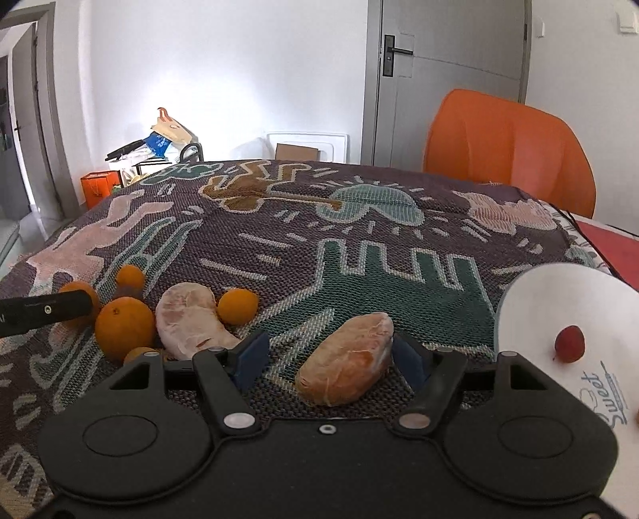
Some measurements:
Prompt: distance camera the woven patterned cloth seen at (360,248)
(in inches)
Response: ~10.0 inches.

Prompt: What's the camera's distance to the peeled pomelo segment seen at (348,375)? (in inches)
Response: ~5.1 inches.

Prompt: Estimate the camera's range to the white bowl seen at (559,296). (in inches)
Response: ~6.6 inches.

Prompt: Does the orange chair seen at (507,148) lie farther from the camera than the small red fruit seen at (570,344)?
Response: Yes.

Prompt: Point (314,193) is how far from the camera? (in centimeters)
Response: ~34.2 centimeters.

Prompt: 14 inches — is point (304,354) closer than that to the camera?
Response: Yes.

